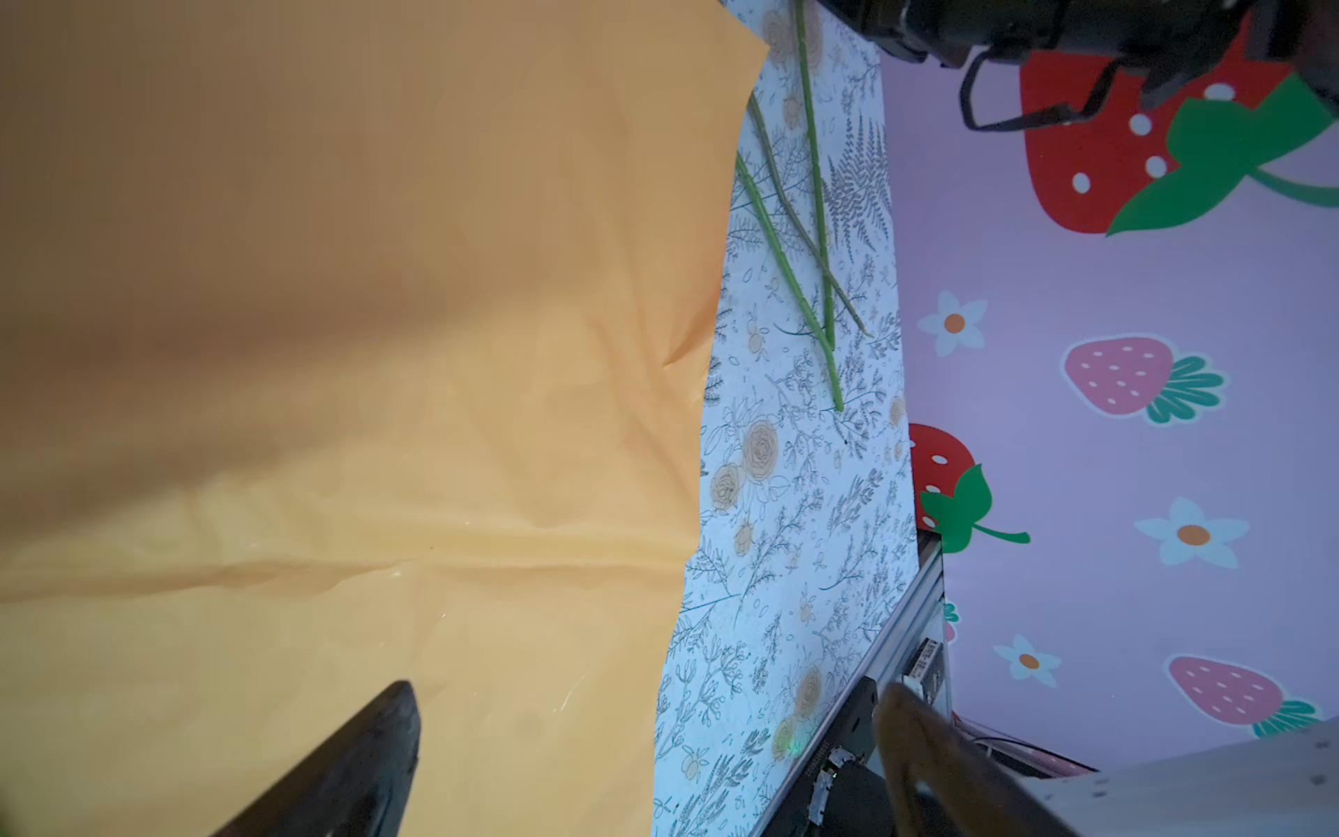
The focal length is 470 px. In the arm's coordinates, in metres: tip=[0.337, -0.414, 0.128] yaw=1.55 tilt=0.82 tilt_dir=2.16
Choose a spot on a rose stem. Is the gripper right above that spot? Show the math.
Rose stem: pixel (750, 187)
Spot straight below the gripper: (449, 573)
Error right in the picture ≈ 0.177 m
Error up in the picture ≈ 0.188 m
Picture right, in the arm's axes = (cos(yaw), sin(yaw)) = (cos(1.55), sin(1.55)) = (0.021, 1.000)
Picture up, in the arm's axes = (-sin(yaw), cos(yaw)) = (-1.000, 0.021)
Move = error right × picture right + error up × picture up = 0.177 × (0.021, 1.000) + 0.188 × (-1.000, 0.021) = (-0.184, 0.181) m
Target = tip + move = (0.337, -0.414) + (-0.184, 0.181) = (0.153, -0.233) m
Length of the move = √((-0.184)² + 0.181²) = 0.258 m
Lined up (within 0.02 m)? 0.258 ≥ 0.02, so no
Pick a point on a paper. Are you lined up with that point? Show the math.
Paper: pixel (365, 228)
Spot straight below the gripper: (449, 573)
Error right in the picture ≈ -0.027 m
Error up in the picture ≈ 0.114 m
Picture right, in the arm's axes = (cos(yaw), sin(yaw)) = (cos(1.55), sin(1.55)) = (0.021, 1.000)
Picture up, in the arm's axes = (-sin(yaw), cos(yaw)) = (-1.000, 0.021)
Move = error right × picture right + error up × picture up = -0.027 × (0.021, 1.000) + 0.114 × (-1.000, 0.021) = (-0.115, -0.025) m
Target = tip + move = (0.337, -0.414) + (-0.115, -0.025) = (0.222, -0.439) m
Length of the move = √((-0.115)² + (-0.025)²) = 0.118 m
Lined up (within 0.02 m)? 0.118 ≥ 0.02, so no
